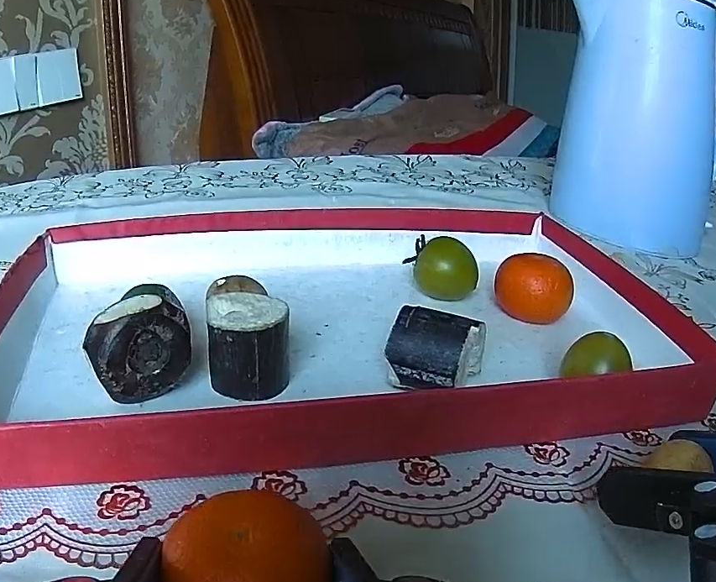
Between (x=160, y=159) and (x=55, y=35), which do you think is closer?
(x=55, y=35)

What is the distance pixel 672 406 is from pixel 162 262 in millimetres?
278

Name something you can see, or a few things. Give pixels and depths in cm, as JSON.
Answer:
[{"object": "white electric kettle", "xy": [647, 112], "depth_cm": 46.4}, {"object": "red tray", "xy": [337, 431], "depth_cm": 20.3}]

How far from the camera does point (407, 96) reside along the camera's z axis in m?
1.892

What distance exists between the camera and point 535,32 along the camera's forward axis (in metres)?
3.440

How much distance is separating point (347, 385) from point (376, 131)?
1.085 meters

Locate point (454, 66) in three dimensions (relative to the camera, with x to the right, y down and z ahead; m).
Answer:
(0.395, -0.875, 2.331)

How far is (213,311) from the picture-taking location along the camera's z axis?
0.243 meters

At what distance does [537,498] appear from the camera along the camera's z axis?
0.207m

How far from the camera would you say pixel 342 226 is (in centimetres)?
37.7

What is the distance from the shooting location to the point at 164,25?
1131 mm

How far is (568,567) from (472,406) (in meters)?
0.064

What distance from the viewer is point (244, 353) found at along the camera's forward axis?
23.5 centimetres

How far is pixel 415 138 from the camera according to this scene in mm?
1309

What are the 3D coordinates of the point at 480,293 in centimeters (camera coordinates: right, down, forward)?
(7.0, 0.0, 35.6)

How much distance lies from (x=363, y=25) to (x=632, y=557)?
5.608 feet

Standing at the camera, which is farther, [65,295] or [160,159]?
[160,159]

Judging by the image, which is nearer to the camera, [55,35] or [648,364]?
[648,364]
